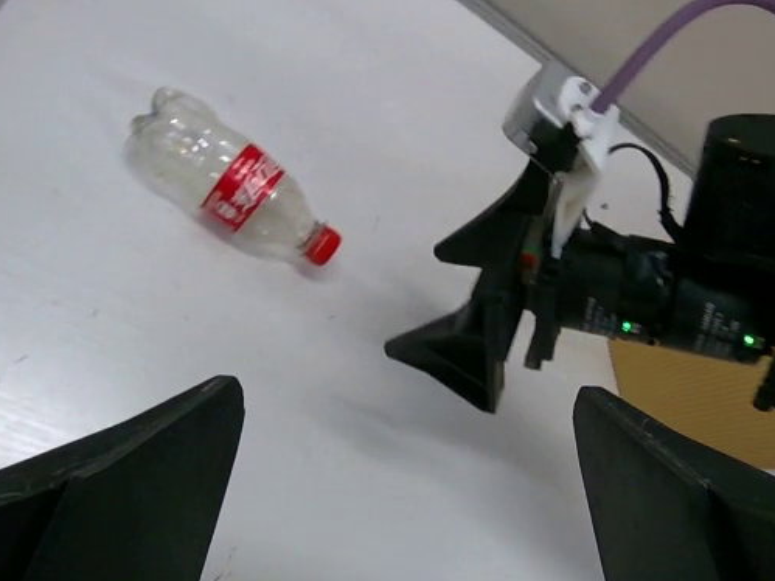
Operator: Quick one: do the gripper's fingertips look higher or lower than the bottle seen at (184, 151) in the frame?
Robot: Lower.
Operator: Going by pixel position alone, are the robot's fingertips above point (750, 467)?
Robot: Yes.
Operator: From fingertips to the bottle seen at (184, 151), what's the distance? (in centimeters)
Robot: 32.3 centimeters.
